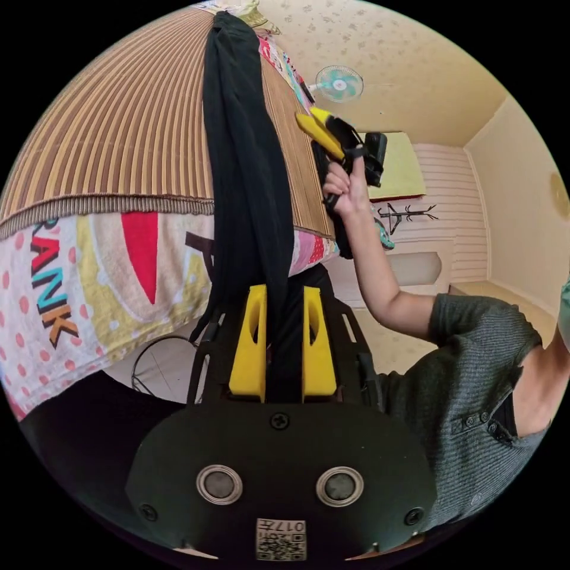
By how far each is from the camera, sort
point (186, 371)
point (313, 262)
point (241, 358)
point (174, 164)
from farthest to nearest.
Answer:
1. point (186, 371)
2. point (313, 262)
3. point (174, 164)
4. point (241, 358)

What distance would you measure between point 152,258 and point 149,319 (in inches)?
1.82

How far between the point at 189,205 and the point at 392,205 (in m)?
2.501

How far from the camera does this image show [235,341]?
0.261ft

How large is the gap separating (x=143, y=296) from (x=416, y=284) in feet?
9.226

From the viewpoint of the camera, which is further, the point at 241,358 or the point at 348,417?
the point at 241,358

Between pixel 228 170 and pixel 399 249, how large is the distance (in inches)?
98.78

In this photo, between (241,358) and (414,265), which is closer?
(241,358)

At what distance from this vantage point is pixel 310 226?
41.3 centimetres

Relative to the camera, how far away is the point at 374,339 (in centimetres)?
120.6

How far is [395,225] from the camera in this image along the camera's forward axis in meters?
1.902

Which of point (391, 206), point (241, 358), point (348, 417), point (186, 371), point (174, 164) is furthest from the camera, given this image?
point (391, 206)

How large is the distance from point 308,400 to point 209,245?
14.2 centimetres

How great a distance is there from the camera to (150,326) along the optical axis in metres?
0.106

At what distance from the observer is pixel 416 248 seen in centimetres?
190.4

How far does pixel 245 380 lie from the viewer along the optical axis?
6.4 cm

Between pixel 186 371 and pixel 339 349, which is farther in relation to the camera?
pixel 186 371

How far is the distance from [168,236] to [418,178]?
2649 millimetres

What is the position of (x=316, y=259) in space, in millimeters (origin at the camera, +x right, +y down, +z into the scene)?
(92, -101, 519)

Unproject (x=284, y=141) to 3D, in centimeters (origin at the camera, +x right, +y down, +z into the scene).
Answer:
(-0.8, -38.6, 33.2)

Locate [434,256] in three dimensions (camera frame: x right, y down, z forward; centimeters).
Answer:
(208.9, -48.6, 180.4)

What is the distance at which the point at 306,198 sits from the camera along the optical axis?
16.57 inches

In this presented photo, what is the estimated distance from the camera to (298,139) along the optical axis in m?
0.433
